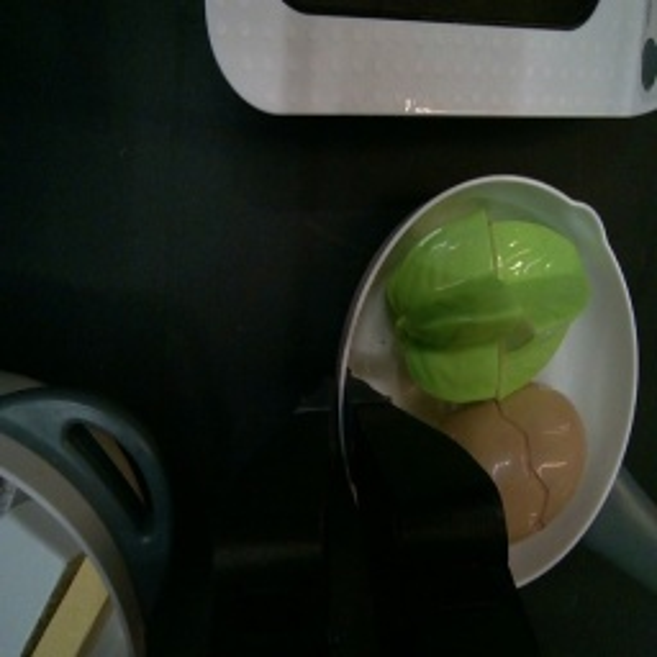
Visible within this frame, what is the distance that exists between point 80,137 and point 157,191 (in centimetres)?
2.6

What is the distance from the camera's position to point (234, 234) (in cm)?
14.6

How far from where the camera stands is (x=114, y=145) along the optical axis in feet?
0.439

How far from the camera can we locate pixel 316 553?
70mm

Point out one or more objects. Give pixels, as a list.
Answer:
- pan (368, 288)

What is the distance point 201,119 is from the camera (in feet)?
0.452

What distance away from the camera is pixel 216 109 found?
138 millimetres

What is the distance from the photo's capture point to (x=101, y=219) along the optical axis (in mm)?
137

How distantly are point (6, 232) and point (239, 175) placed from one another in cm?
7.8

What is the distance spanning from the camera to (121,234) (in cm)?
13.9

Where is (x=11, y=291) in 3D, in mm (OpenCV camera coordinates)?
(-108, -10, 135)

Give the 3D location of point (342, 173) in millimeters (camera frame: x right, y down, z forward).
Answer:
(5, -44, 149)

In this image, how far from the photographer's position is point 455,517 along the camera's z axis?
2.81 inches

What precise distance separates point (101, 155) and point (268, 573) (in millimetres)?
119

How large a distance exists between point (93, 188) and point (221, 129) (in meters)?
0.046
